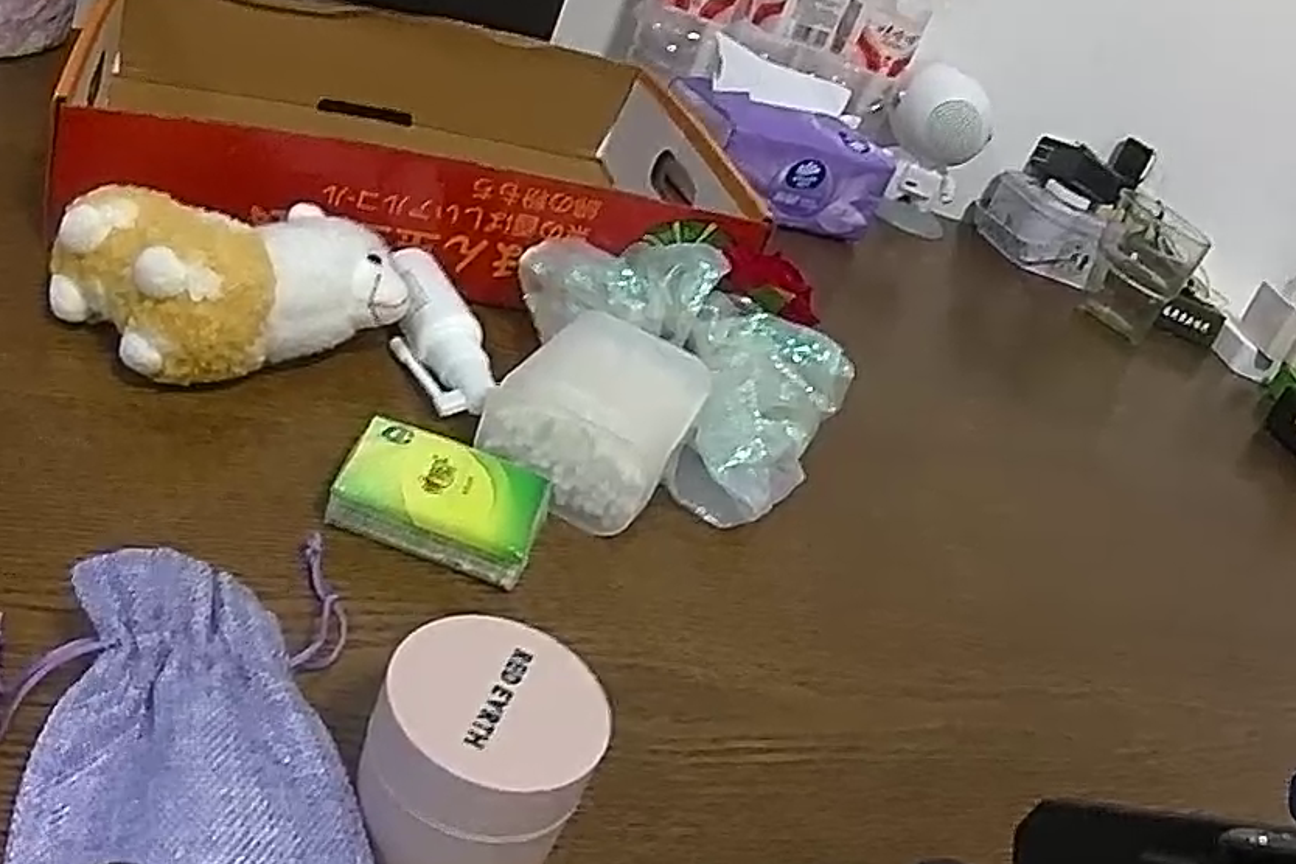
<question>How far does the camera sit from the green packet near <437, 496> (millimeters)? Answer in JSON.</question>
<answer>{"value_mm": 375}</answer>
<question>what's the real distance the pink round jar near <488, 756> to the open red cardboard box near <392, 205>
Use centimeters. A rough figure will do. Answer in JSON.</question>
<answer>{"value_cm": 30}</answer>
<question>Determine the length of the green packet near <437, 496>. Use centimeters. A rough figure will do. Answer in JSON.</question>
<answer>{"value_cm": 7}</answer>
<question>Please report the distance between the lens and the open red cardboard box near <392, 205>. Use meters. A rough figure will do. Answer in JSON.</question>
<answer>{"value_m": 0.48}</answer>
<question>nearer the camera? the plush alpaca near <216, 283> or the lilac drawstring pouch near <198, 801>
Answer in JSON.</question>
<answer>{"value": "lilac drawstring pouch"}</answer>
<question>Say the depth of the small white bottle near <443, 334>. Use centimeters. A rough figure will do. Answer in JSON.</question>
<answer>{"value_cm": 45}</answer>
